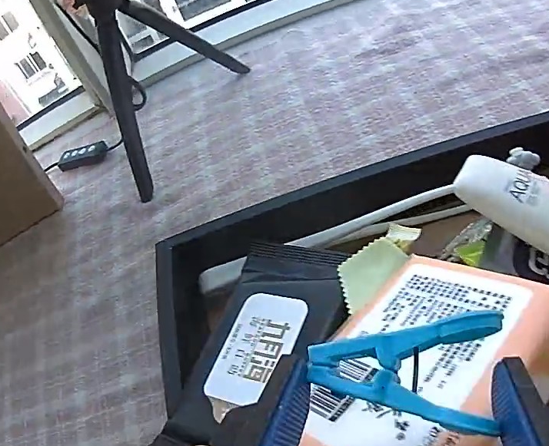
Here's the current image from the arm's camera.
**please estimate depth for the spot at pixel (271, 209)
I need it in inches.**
Its depth is about 11.7 inches.

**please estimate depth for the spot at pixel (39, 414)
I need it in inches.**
Its depth is about 13.1 inches.

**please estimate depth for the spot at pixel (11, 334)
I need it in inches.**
Its depth is about 15.5 inches.

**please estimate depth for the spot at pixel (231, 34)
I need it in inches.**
Its depth is about 20.1 inches.

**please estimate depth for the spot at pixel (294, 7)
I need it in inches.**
Its depth is about 19.8 inches.

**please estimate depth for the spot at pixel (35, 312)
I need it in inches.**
Its depth is about 15.5 inches.

